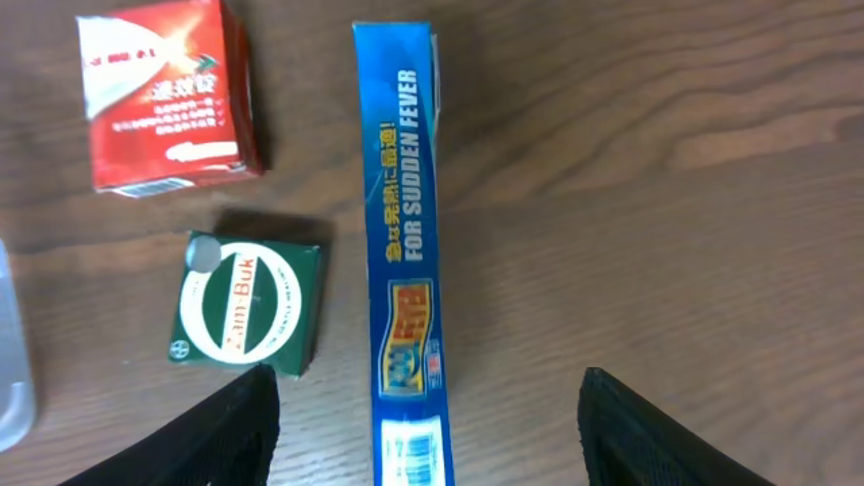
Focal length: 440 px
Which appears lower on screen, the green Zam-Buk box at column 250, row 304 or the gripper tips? The gripper tips.
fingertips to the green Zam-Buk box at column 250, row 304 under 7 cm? No.
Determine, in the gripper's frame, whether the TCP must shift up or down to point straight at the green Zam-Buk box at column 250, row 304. Down.
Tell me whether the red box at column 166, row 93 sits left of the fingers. Yes.
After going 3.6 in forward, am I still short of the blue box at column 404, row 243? No.
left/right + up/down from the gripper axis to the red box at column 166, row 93 Left 0.121 m, then up 0.050 m.
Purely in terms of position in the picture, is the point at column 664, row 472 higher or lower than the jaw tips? Lower.
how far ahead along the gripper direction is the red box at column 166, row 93 0.137 m.
